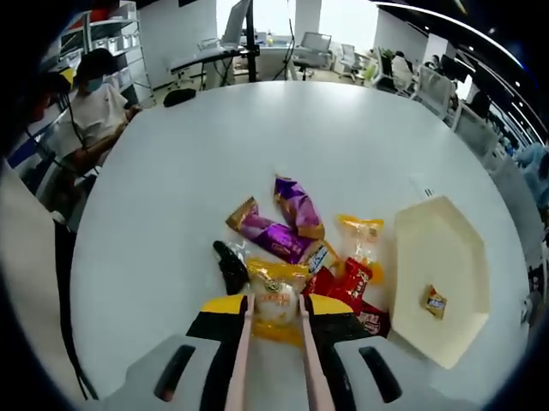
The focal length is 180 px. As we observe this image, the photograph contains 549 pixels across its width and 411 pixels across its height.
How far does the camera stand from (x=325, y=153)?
25.0cm

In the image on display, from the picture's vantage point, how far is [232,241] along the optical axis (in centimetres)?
17.3

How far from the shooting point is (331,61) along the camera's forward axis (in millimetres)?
3121

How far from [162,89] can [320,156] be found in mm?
4572

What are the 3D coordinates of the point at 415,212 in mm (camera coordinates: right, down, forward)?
(158, 1, 165)

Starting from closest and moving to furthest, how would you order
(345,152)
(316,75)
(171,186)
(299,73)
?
(171,186)
(345,152)
(299,73)
(316,75)

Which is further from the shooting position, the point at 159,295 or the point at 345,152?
the point at 345,152

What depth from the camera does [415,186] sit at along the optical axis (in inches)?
8.91

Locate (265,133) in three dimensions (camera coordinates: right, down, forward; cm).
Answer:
(-2.0, -12.8, 27.5)

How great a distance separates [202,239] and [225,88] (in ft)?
1.510

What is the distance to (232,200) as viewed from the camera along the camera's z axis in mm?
199

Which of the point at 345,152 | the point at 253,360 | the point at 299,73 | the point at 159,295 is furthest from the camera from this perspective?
the point at 299,73

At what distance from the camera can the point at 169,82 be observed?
2.752 m

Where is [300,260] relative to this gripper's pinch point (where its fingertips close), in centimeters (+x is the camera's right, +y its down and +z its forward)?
(0.8, -1.3, 2.6)

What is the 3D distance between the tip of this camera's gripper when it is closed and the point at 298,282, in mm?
13

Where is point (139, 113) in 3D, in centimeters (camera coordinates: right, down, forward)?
(-43.2, -30.8, 37.8)

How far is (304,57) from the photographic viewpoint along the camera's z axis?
1.720 m

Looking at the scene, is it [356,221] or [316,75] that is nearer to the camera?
[356,221]

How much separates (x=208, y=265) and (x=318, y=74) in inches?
168.67

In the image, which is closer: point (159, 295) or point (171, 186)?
point (159, 295)

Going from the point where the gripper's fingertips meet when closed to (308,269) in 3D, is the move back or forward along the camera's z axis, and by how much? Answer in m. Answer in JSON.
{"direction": "forward", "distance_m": 0.021}

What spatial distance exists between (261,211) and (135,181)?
0.698 feet

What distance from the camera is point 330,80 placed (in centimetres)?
275.0

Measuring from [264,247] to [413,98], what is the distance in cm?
224.1

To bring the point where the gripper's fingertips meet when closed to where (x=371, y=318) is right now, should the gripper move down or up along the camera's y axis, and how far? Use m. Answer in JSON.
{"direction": "down", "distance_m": 0.036}

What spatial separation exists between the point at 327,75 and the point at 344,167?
4112mm

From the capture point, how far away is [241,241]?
6.82 inches
